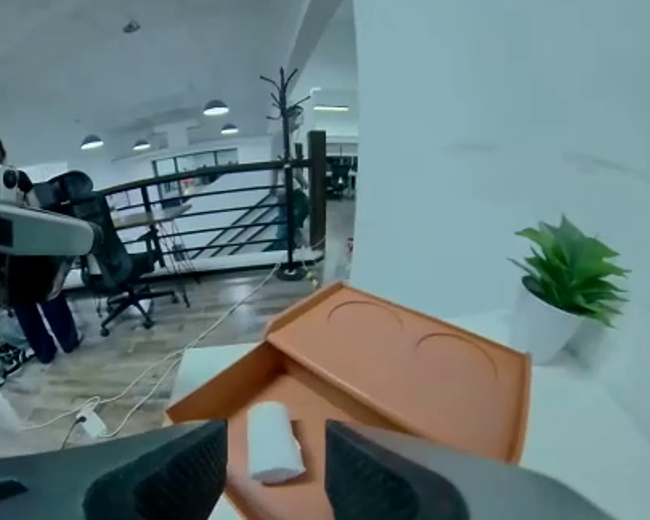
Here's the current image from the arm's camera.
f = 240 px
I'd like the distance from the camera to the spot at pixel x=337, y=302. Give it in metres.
~0.304 metres
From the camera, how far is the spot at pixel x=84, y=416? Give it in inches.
~26.9 inches
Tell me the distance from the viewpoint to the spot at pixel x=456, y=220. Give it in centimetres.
~62.5 centimetres
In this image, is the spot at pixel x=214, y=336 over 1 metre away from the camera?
yes
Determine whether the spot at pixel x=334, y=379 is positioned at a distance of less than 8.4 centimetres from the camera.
no
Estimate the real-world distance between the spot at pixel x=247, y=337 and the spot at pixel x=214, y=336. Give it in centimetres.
~24.4 centimetres
